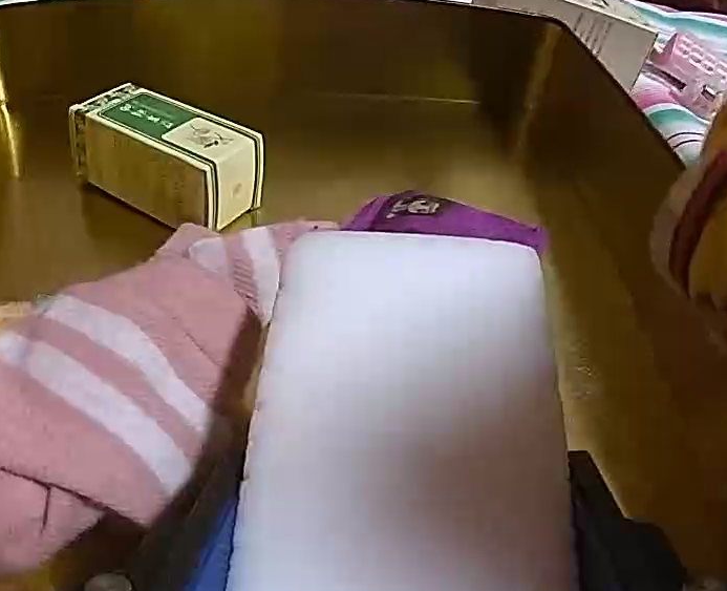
Depth to pixel (309, 350), please. Give it in mm. 121
What's the camera's distance to pixel (139, 375)? Give it in mm. 122
Pixel (39, 584) is how far from the camera? Give it in mm. 103
Looking at this photo, would you say pixel (341, 402) is nearer to the camera than pixel (591, 218)? (yes/no) Yes
How far does pixel (139, 375) sit from pixel (591, 218)? Give it in mm. 182
Please give distance of pixel (259, 324) from pixel (39, 584). Give it in mm. 74
Tell me which of pixel (259, 324) and pixel (661, 180) is more distant from the lens. pixel (661, 180)
